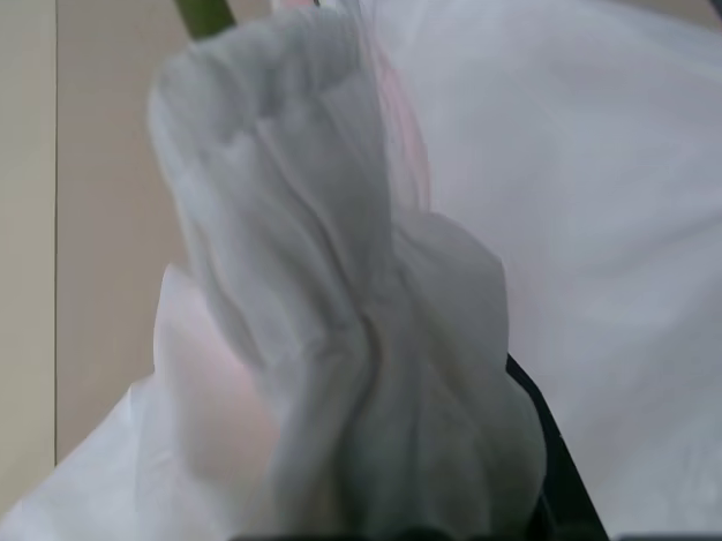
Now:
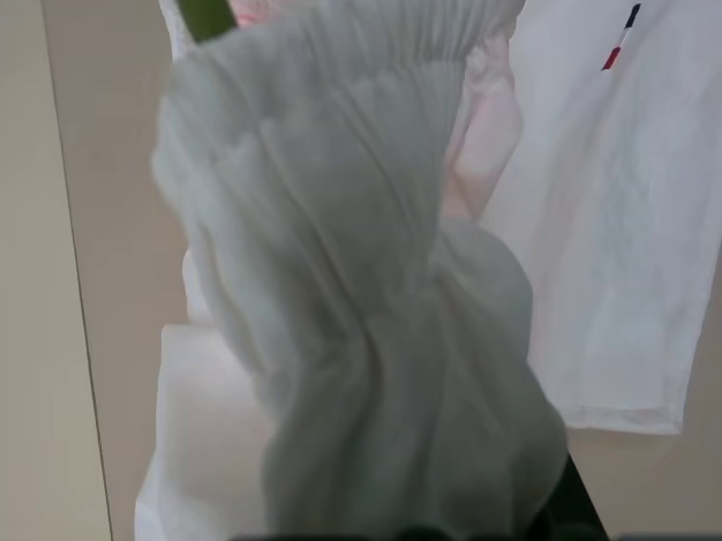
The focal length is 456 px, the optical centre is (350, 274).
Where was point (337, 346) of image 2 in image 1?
moved
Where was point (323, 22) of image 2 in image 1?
out of view
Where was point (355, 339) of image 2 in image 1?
moved
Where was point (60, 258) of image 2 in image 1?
[42, 104]
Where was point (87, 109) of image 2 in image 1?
out of view
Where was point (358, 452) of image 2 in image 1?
moved
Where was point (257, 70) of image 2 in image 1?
moved
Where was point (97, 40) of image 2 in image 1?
out of view
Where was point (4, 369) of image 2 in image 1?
out of view
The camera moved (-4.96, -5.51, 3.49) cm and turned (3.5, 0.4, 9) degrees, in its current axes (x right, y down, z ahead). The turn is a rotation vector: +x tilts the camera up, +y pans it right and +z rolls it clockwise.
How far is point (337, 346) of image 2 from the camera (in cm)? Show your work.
Same point in image 1: it moved, so can't triangulate
Depth by eye ≈ 11.7 cm
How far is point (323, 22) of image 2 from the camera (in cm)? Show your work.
Same point in image 1: out of view, so can't triangulate
Depth by eye ≈ 12.6 cm
